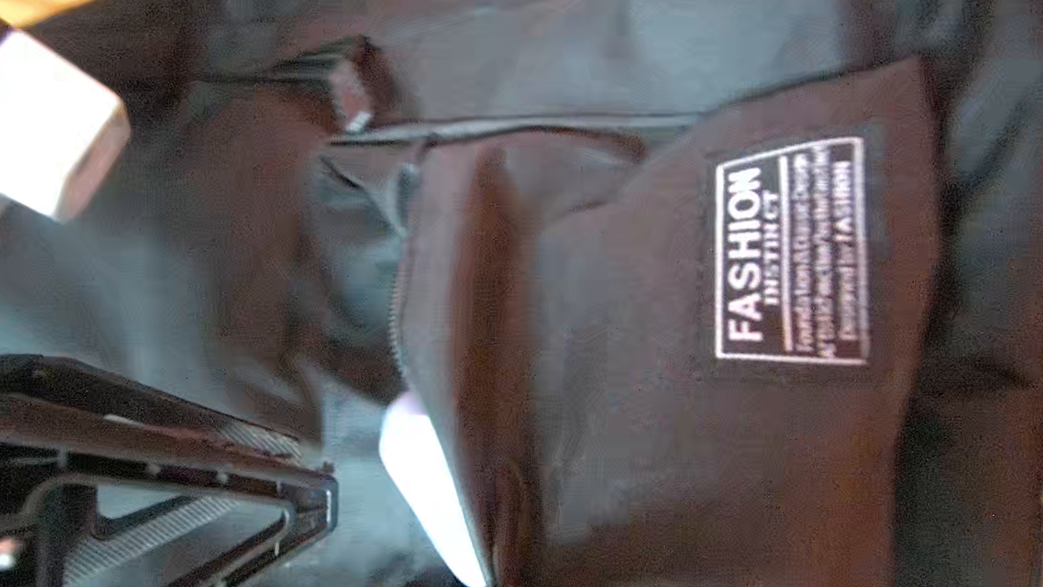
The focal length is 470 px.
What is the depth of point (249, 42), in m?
0.189
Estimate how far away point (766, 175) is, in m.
0.098
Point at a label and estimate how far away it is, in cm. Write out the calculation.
Pixel: (788, 254)
Endpoints: (715, 251), (866, 251)
Apparent size = 866 - 715 = 151 px
Actual size ~ 3.0 cm
Distance = focal length * actual size / apparent size = 470 * 3.0 / 151 = 9.3 cm
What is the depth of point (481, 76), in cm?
14.7
